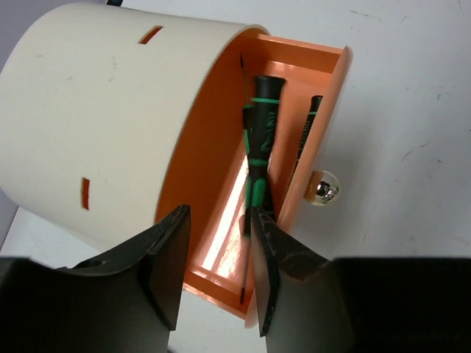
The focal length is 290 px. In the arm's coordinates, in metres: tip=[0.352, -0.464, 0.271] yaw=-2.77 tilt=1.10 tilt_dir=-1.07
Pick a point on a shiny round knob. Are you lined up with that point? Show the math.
Shiny round knob: pixel (322, 190)
Spot straight below the gripper: (274, 228)
Error right in the image: about 0.053 m
Error up in the image: about 0.016 m
Image right, in the arm's axes = (cos(yaw), sin(yaw)) = (cos(-2.77), sin(-2.77)) = (-0.932, -0.363)
Image up, in the arm's axes = (-sin(yaw), cos(yaw)) = (0.363, -0.932)
Move = error right * image right + error up * image up = 0.053 * (-0.932, -0.363) + 0.016 * (0.363, -0.932) = (-0.044, -0.034) m
New position = tip + move = (0.352, -0.464) + (-0.044, -0.034) = (0.308, -0.498) m
Length of the move = sqrt((-0.044)^2 + (-0.034)^2) = 0.056 m
Lined up (within 0.02 m)? 0.056 >= 0.02, so no
